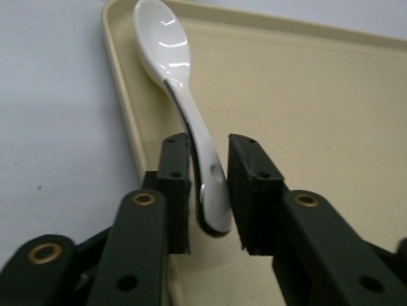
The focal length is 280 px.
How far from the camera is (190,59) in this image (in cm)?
15.2

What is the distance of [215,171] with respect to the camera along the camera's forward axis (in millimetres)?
97

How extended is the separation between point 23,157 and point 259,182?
91 mm

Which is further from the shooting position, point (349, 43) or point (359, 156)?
point (349, 43)

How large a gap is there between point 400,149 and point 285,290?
0.196 meters

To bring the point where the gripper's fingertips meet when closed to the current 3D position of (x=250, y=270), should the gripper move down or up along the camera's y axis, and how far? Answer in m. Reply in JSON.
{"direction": "down", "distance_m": 0.047}

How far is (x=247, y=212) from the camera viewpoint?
0.263 feet

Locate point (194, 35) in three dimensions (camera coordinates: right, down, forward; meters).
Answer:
(-0.007, -0.081, 0.190)

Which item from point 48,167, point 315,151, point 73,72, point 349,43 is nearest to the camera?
point 48,167

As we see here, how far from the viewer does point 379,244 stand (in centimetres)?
15.3

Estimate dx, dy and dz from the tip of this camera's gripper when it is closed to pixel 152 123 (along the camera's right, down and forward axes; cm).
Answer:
(-2.6, -1.7, 2.5)

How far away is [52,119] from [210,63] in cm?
10.5

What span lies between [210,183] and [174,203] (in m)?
0.021

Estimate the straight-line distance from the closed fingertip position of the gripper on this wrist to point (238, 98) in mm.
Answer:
74

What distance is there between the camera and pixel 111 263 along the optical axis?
50 millimetres

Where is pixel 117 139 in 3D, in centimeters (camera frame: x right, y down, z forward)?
(-4.0, -0.6, 12.5)

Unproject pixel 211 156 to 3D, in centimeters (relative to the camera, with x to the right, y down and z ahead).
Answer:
(0.3, 0.1, 9.9)

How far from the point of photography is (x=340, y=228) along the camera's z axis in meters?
0.064

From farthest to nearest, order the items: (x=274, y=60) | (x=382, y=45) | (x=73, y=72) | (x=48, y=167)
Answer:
(x=382, y=45) → (x=274, y=60) → (x=73, y=72) → (x=48, y=167)

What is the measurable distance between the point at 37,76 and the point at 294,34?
0.211 meters

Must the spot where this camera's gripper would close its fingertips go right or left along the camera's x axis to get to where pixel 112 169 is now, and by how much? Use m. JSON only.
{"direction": "left", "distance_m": 0.040}

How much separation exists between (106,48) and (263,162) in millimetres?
119

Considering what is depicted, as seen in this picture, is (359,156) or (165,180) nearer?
(165,180)

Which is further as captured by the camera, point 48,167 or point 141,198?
point 48,167

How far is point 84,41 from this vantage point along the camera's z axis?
15.2 cm

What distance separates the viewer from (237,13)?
0.211 metres

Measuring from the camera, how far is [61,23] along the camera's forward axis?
0.152 m
